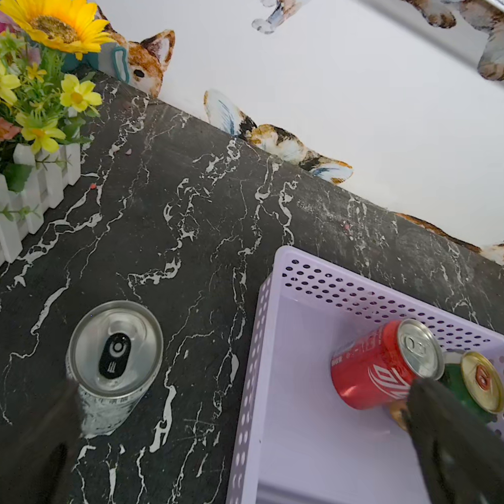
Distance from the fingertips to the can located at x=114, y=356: 139 millimetres.
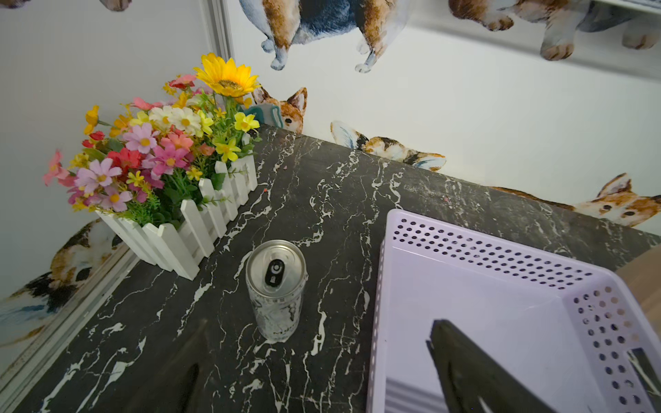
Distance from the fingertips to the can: 121 millimetres.
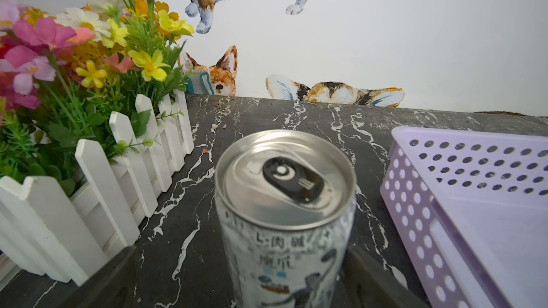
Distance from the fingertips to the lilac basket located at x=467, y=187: 291 millimetres.
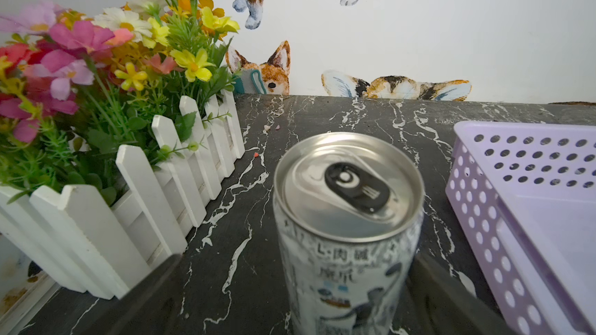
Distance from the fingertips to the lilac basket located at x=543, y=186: 293 millimetres.
